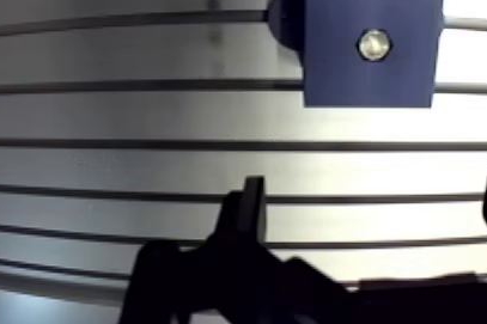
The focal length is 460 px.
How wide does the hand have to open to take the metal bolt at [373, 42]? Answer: 0.017 m.
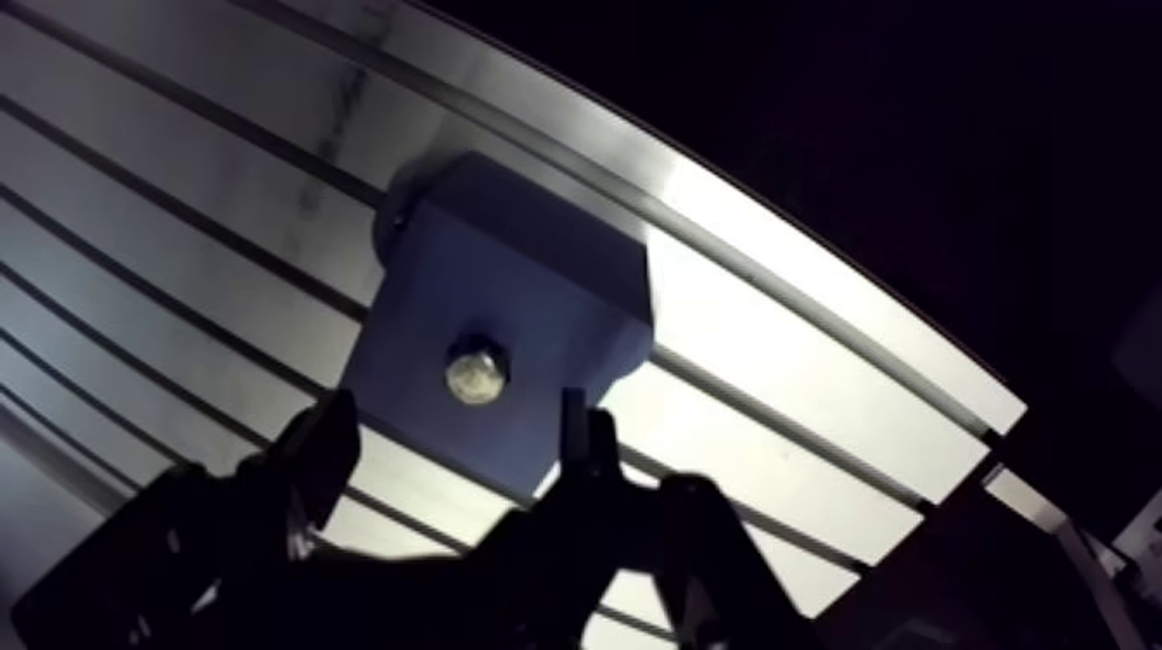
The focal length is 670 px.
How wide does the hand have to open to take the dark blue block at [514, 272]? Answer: 0.075 m.
